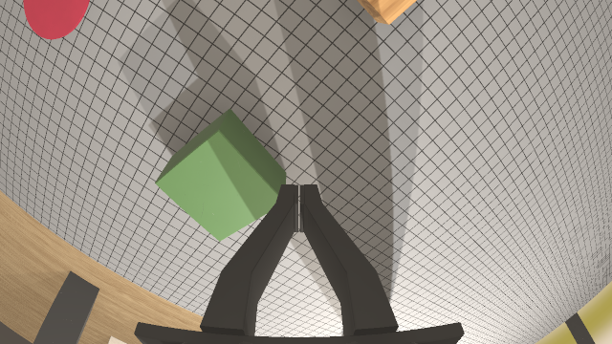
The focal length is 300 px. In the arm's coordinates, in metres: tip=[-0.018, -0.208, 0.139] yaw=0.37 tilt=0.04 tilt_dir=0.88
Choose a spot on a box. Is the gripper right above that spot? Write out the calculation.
Box: pixel (223, 177)
Spot straight below the gripper: (295, 124)
Gap right in the picture ≈ -0.058 m
Gap up in the picture ≈ -0.023 m
Picture right, in the arm's axes = (cos(yaw), sin(yaw)) = (cos(0.37), sin(0.37)) = (0.932, 0.362)
Picture up, in the arm's axes = (-sin(yaw), cos(yaw)) = (-0.362, 0.932)
Move = gap right × picture right + gap up × picture up = -0.058 × (0.932, 0.362) + (-0.023) × (-0.362, 0.932) = (-0.046, -0.042) m
Goal = tip + move = (-0.018, -0.208) + (-0.046, -0.042) = (-0.064, -0.250) m
Length of the move = √((-0.046)² + (-0.042)²) = 0.062 m
Lined up (within 0.02 m)? 0.062 ≥ 0.02, so no
